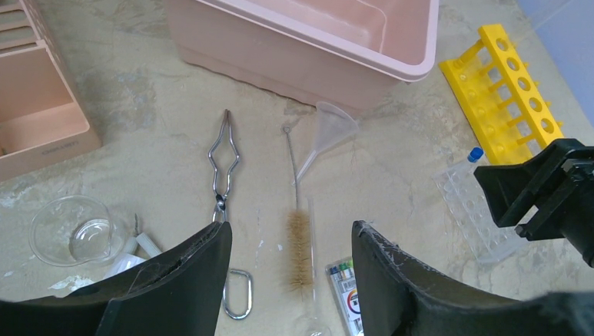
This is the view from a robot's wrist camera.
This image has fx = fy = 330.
What distance separates point [240, 182] from the camera?
Options: 9.3 in | 15.1 in | 39.8 in | 24.5 in
-> 15.1 in
Which one is more in the foreground, point [333, 114] or point [49, 52]?
Options: point [333, 114] | point [49, 52]
-> point [49, 52]
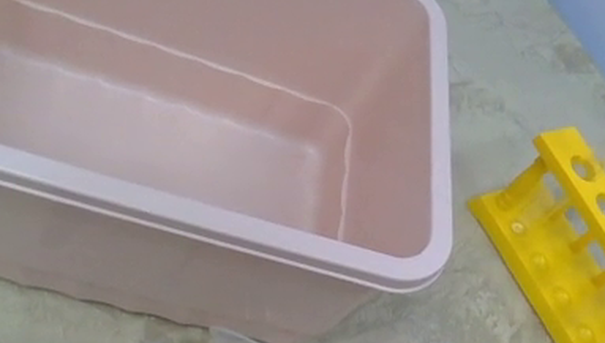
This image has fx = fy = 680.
What distance separates point [504, 143] from the camera?
Options: 37.7 in | 23.6 in
-> 23.6 in
Which one is more in the foreground, point [212, 18] or point [236, 223]?
Options: point [236, 223] | point [212, 18]
-> point [236, 223]
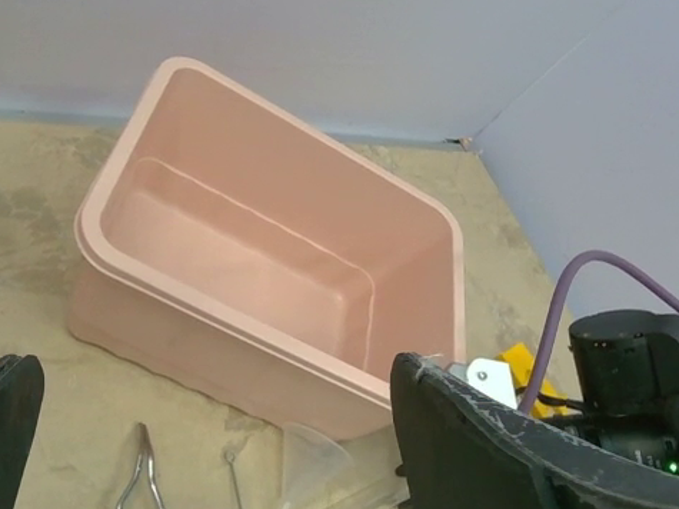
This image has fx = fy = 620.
What distance separates point [155, 193] from the camera?
Options: 40.0 in | 21.7 in
-> 21.7 in
Which one is more in the foreground, point [611, 32] or point [538, 452]?
Options: point [538, 452] | point [611, 32]
-> point [538, 452]
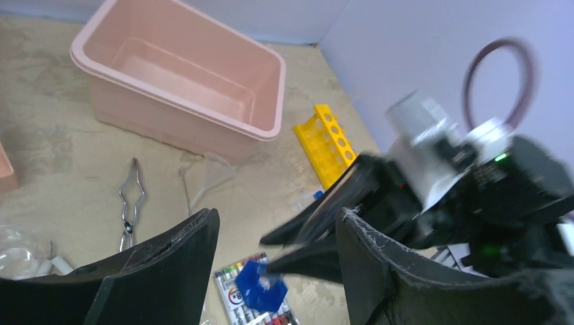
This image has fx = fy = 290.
What distance separates point [94, 245] from the camera?
Options: 3.9 in | 7.7 in | 15.2 in
-> 15.2 in
Which one is more in the foreground, point [128, 309] or point [512, 16]?
Options: point [128, 309] | point [512, 16]
-> point [128, 309]
